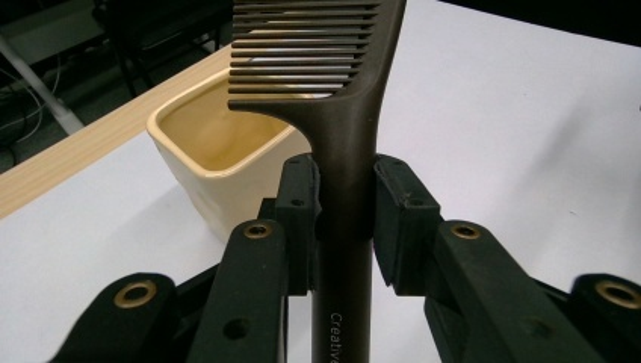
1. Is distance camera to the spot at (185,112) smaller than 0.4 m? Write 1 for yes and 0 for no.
1
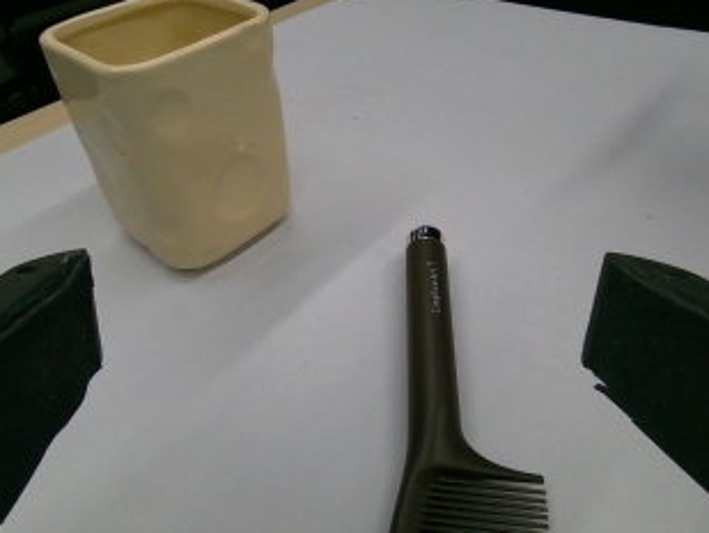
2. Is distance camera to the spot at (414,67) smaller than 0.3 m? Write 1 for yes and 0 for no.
0
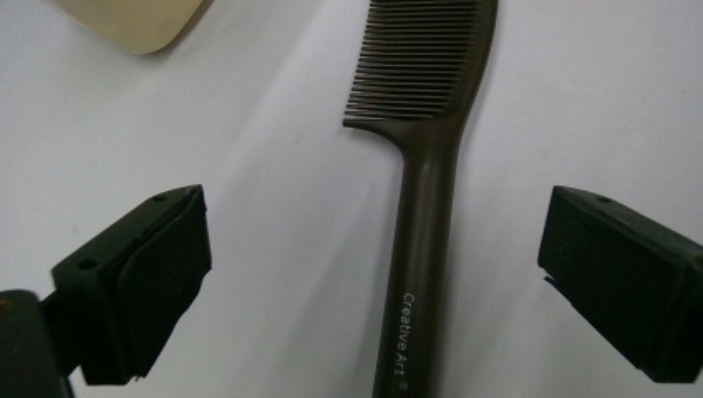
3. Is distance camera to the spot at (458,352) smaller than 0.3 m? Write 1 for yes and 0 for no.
1
